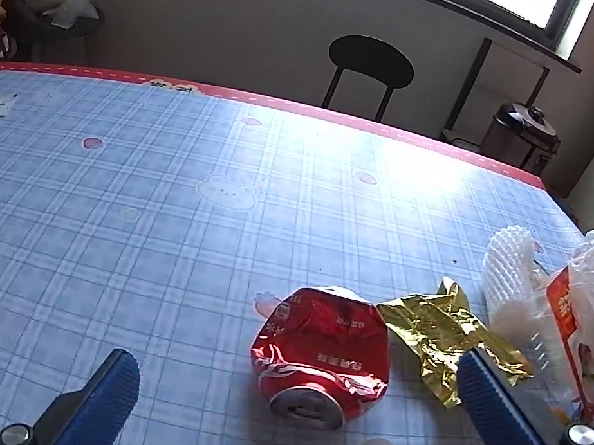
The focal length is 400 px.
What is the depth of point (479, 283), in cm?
41.4
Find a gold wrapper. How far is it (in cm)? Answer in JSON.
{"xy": [439, 328], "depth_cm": 34.0}
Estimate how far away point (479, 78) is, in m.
1.37
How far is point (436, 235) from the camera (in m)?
0.46
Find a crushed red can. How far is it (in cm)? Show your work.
Location: (322, 348)
Edge pixels: (251, 358), (389, 358)
Size in the image = 389 - 251 = 138 px
True size: about 9.9 cm
Distance from the camera = focal length * true size / size in the image = 400 * 9.9 / 138 = 28.7 cm
